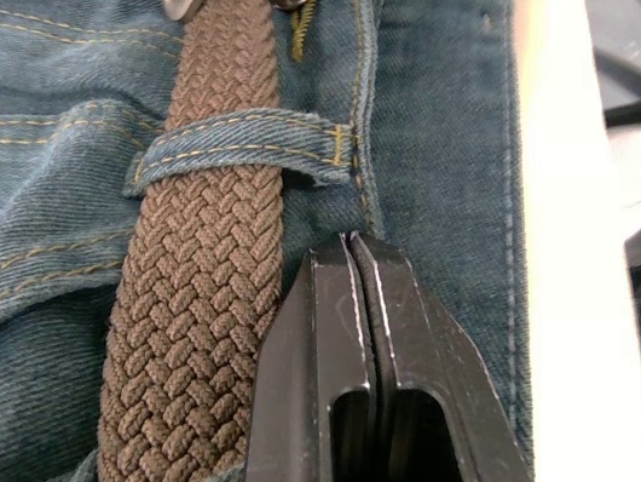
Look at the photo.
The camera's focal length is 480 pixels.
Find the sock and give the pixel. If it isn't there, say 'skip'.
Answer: skip
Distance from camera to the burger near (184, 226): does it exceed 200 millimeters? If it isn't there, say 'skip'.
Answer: skip
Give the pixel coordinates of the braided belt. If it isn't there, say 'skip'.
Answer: (208, 283)
